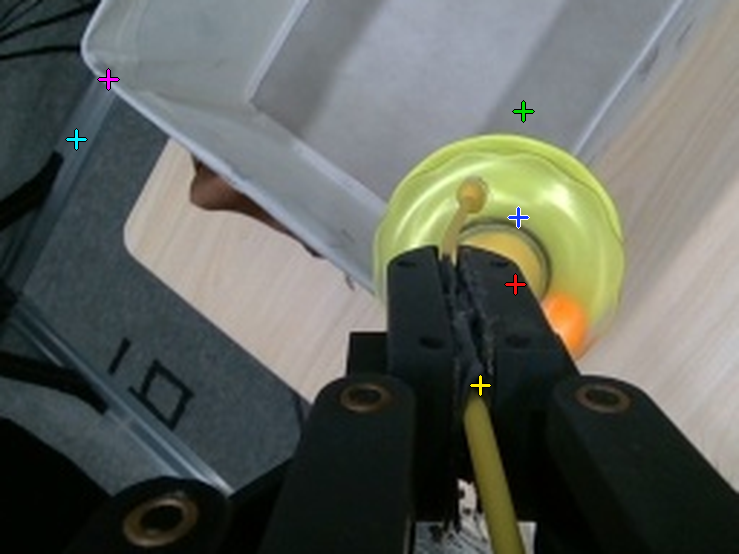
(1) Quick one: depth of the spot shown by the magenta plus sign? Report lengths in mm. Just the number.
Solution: 370
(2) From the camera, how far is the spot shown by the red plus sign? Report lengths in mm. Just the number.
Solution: 115
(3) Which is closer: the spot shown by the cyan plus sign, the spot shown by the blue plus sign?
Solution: spot shown by the blue plus sign
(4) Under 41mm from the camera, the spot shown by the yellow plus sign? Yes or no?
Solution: no
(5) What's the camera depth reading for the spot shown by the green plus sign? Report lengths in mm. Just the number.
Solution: 471
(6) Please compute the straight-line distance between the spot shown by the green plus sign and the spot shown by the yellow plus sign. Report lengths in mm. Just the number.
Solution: 417
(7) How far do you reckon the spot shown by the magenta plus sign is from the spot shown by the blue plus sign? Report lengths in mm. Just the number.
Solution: 294
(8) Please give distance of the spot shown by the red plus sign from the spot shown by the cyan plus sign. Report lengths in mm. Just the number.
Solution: 1506
